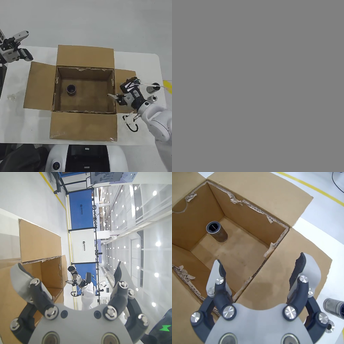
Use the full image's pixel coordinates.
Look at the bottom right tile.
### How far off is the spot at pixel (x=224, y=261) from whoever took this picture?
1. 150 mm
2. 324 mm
2

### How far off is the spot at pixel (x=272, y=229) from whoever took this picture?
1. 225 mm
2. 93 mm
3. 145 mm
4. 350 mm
1

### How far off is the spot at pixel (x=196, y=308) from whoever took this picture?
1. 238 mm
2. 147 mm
2

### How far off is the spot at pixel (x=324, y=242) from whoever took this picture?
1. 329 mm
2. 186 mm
1

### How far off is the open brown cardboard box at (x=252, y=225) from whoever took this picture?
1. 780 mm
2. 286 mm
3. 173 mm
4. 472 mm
2

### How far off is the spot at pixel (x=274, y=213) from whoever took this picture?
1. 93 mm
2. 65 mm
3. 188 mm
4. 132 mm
3

